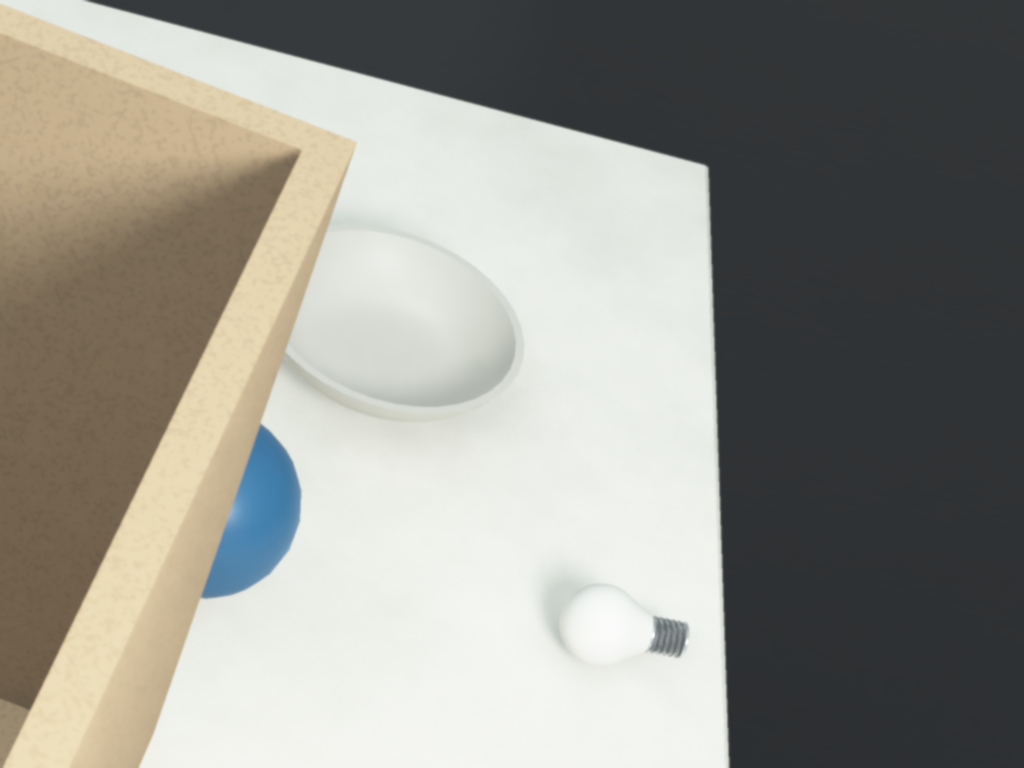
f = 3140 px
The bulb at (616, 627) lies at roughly 0.951 meters from the camera.
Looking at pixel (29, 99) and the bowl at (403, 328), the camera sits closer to pixel (29, 99).
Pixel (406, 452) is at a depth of 1.012 meters.
